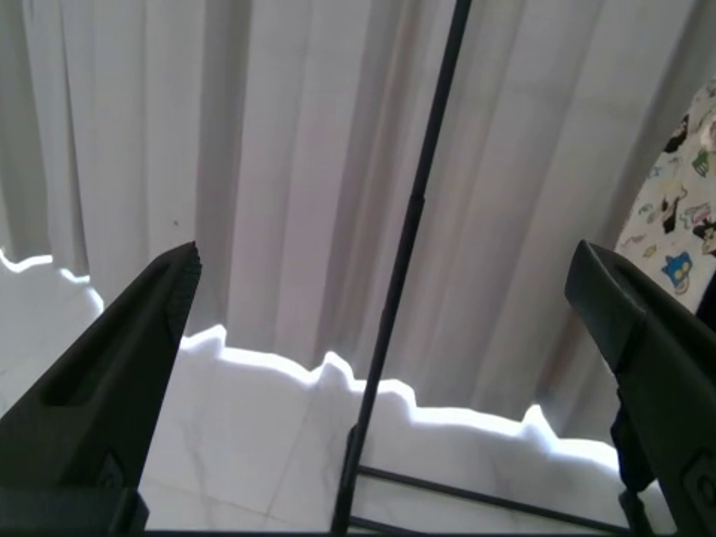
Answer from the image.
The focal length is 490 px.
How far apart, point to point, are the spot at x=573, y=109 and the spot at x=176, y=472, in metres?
Best guess: 1.21 m.
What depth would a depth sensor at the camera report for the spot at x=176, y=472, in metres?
Its depth is about 1.08 m.
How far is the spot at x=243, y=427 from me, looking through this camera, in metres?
1.23 m from the camera.
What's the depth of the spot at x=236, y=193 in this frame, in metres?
1.38 m from the camera.
